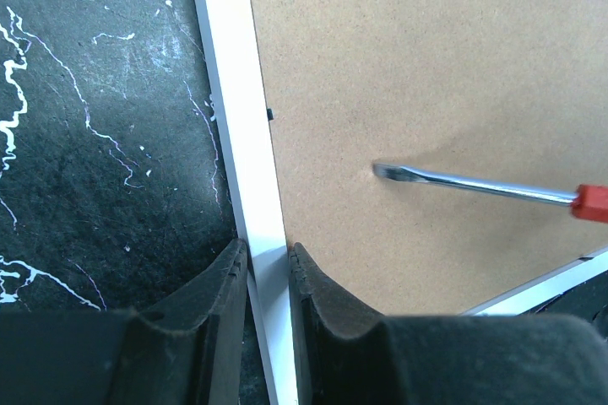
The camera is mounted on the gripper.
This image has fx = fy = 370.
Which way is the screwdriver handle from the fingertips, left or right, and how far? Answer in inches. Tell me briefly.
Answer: 4.5 inches to the right.
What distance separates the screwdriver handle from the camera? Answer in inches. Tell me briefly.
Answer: Depth: 4.8 inches.
